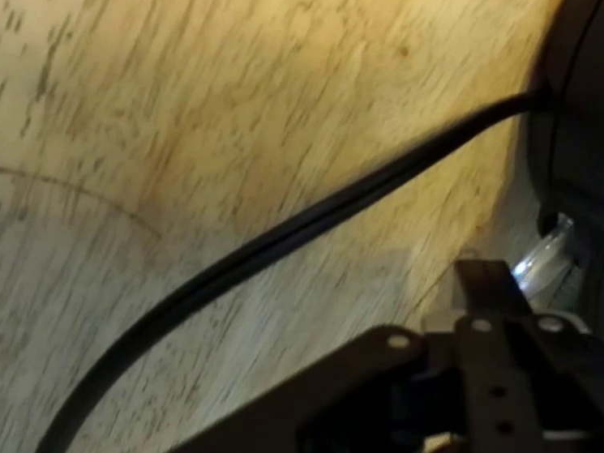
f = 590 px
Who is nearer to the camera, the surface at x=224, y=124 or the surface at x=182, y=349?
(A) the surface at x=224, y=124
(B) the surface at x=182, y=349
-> A
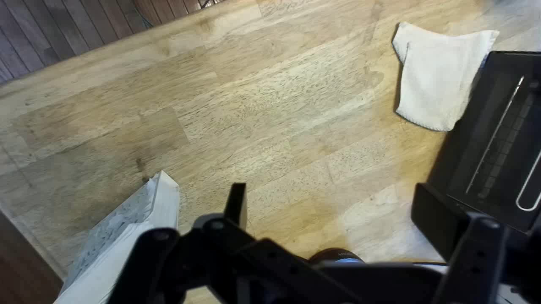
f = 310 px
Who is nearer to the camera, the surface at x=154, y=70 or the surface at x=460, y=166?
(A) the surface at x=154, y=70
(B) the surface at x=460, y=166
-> A
